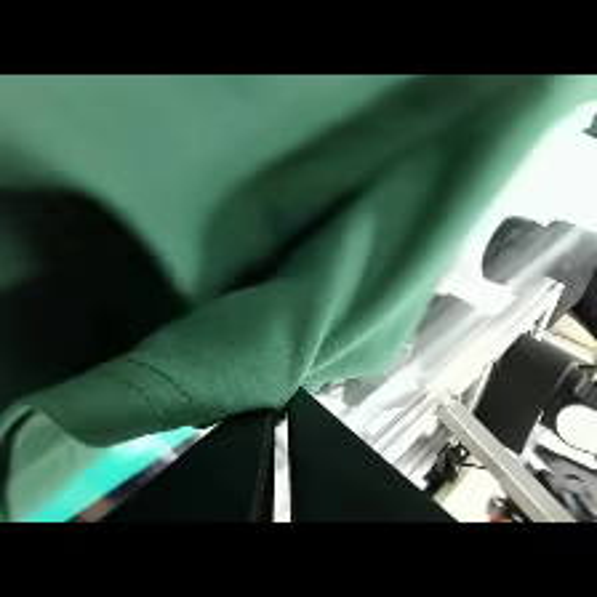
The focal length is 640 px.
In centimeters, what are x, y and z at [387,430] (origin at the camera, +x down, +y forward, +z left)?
(11.8, 62.2, -10.6)

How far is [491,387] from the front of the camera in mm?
795

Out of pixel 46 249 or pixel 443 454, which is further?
pixel 443 454

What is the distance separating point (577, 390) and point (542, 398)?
0.128ft

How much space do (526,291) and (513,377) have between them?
0.438ft

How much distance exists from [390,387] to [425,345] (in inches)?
2.04

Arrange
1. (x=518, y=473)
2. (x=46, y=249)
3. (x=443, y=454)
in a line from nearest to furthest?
(x=46, y=249), (x=518, y=473), (x=443, y=454)

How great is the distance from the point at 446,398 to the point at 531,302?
26.3 centimetres

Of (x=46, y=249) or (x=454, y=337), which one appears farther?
(x=454, y=337)

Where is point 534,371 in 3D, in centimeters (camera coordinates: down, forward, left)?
(7.5, 76.3, -30.5)

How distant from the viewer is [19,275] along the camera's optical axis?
0.23 m

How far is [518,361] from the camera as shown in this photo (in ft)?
2.54

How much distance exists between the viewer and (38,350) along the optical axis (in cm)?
25.7

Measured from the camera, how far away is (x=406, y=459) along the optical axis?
0.72 metres

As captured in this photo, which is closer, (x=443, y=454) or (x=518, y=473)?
(x=518, y=473)

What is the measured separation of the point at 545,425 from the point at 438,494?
20.9cm

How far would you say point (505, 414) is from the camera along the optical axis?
792mm

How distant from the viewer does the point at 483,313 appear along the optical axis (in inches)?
28.08

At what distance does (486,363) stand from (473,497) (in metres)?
0.32

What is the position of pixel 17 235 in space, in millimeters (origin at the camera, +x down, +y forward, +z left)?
(-25, 223, 91)

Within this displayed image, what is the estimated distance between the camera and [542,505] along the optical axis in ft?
1.89

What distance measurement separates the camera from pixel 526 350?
2.556 feet

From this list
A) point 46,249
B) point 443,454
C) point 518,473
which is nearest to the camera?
point 46,249
